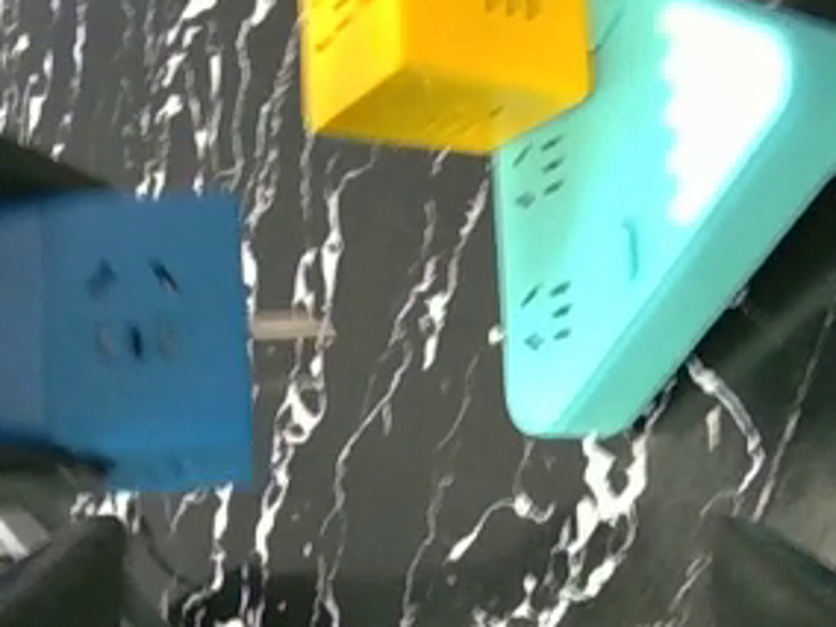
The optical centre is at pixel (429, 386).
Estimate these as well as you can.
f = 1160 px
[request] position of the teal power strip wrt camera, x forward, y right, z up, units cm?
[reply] (29.4, 5.4, 4.6)
